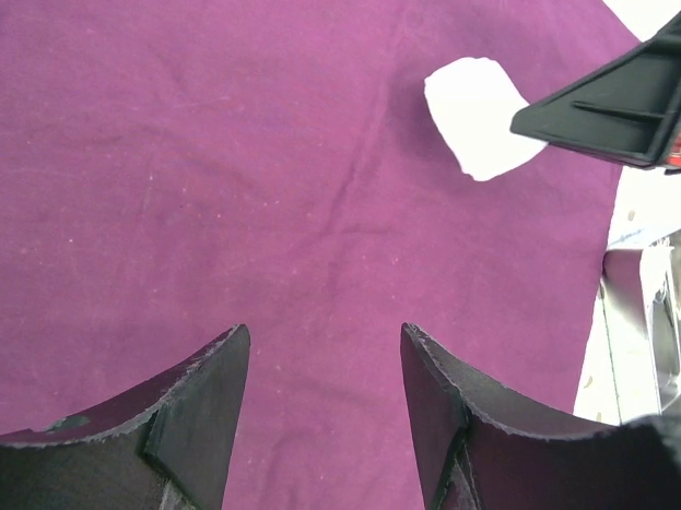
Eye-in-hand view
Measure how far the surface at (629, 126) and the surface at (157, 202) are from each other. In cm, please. 26.5 cm
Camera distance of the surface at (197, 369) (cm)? 10.1 cm
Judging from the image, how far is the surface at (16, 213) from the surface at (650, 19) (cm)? 62.3 cm
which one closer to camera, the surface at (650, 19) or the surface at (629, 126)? the surface at (629, 126)
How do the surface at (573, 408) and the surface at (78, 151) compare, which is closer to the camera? the surface at (78, 151)
